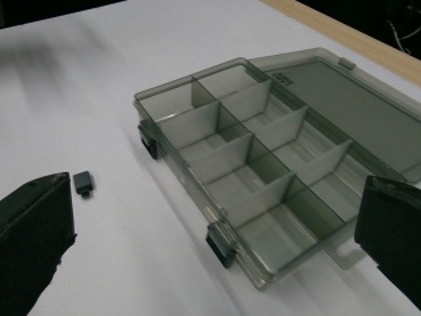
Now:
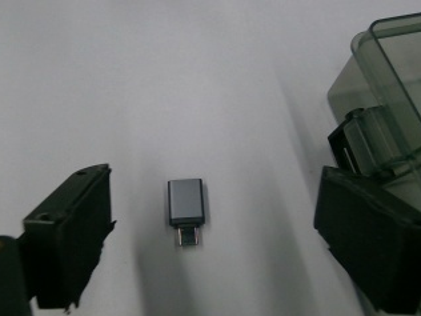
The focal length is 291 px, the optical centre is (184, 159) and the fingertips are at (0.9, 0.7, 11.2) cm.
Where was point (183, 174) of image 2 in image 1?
[80, 171]
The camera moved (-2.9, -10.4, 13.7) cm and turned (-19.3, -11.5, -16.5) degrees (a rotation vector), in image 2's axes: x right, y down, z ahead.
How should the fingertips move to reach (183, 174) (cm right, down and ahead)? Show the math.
Match in image 1: (80, 171)
Lens distortion: small
Corrected for the turn = (80, 171) rotated by (19.3, 11.5, 16.5) degrees = (153, 51)
Parallax in y = 51 - 174 = -123 px
Pixels from centre = 51 - 159 = -108 px
Depth = (focal length × move down - pixels from centre × move ahead) / parallax = (291 × (-10.4) - (-108) × 13.7) / (-123) = (-3026.4 - (-1479.6)) / (-123) = -1546.8 / (-123) = 12.6 cm
Right of the camera = (x - centre x) × depth / focal length = (183 - 184) × 12.6 / 291 = 0.0 cm
Down from the camera = (y - centre y) × depth / focal length = (174 - 159) × 12.6 / 291 = 0.6 cm
Offset = (right, down, depth) - fingertips = (0.0, 0.6, 12.6) - (0.9, 0.7, 11.2) = (-0.9, -0.1, 1.4) cm
Between the fingers? maybe
